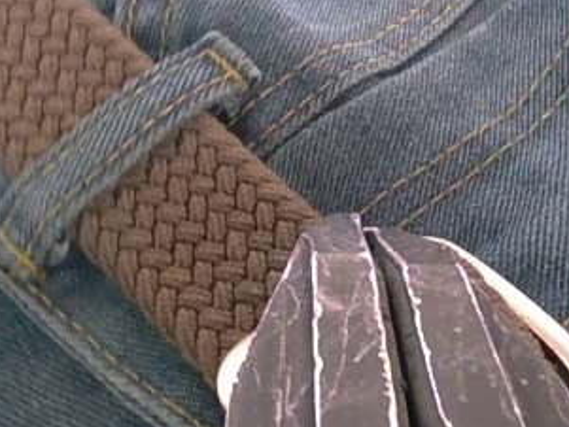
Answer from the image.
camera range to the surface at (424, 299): 7.3 centimetres.
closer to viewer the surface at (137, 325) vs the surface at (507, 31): The surface at (137, 325).
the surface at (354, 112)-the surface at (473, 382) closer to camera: The surface at (473, 382).
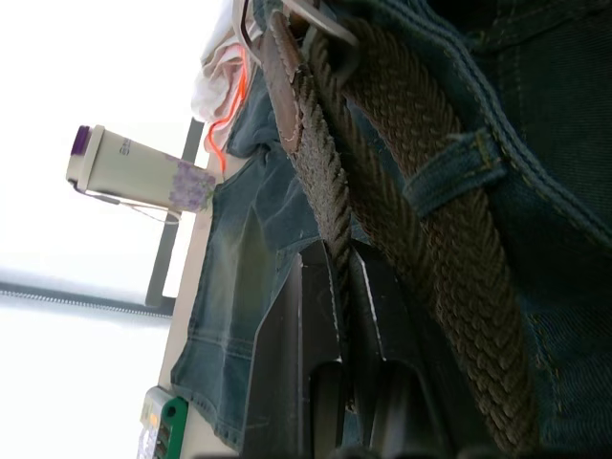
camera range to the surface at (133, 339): 72.9 centimetres.
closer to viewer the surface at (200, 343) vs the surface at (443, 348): The surface at (443, 348).
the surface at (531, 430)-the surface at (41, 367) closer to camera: The surface at (531, 430).
